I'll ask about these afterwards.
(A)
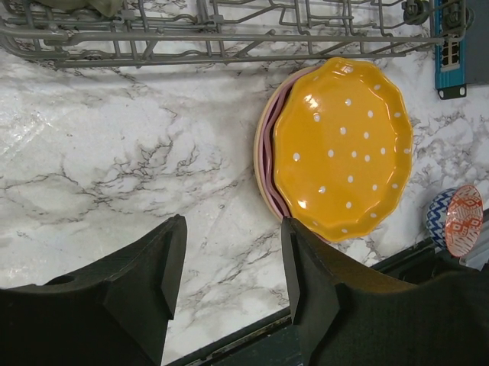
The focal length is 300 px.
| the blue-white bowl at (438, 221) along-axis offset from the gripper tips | 6.9 inches. |
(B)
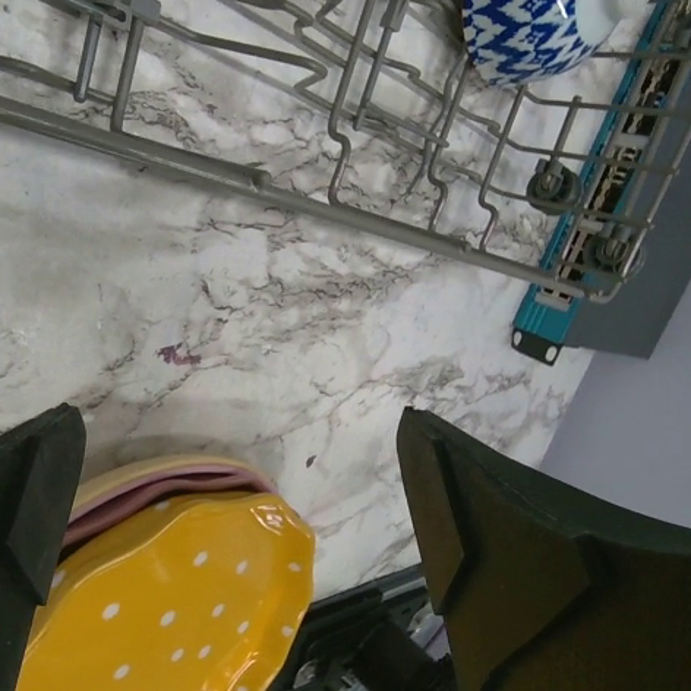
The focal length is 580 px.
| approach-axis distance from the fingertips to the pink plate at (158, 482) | 1.4 inches. |
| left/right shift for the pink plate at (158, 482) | 1.6 inches left. |
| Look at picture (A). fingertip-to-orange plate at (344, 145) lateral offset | 4.6 inches right. |
